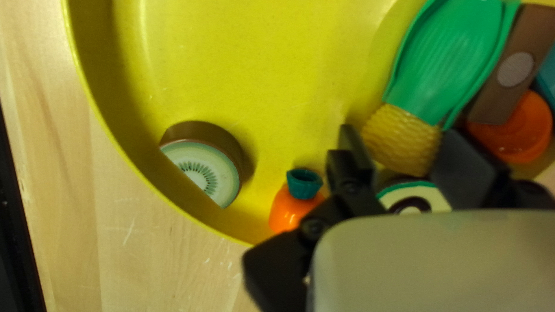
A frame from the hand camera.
**Where along the depth axis is the toy corn seen at (401, 138), counting from the camera? Answer in a sentence.**
In this image, the depth of the toy corn seen at (401, 138) is roughly 15 centimeters.

**Tell me which of the toy carrot seen at (294, 211) and the point at (289, 278) sits nearer to the lens. Answer in a sentence.**
Of the toy carrot seen at (294, 211) and the point at (289, 278), nearest the camera position is the point at (289, 278).

**Along the viewing direction, how far away is the point at (337, 263)? Answer in a sentence.**
The point at (337, 263) lies at roughly 7 centimeters from the camera.

**Estimate how far from the lens the point at (80, 200) is. Answer in a sentence.**
Along the camera's viewing axis, the point at (80, 200) is 19 centimeters out.

**From the camera, how far is the point at (488, 170)? Answer in a sentence.**
The point at (488, 170) has a depth from the camera of 12 centimeters.

**the depth at the point at (79, 214)? Answer in a sentence.**
Relative to the camera, the point at (79, 214) sits at a depth of 20 centimeters.

**Tell me how far it is between the toy carrot seen at (294, 211) and the toy corn seen at (401, 138). Answer in a sentence.**
Measured in 3D, the distance from the toy carrot seen at (294, 211) to the toy corn seen at (401, 138) is 7 centimeters.

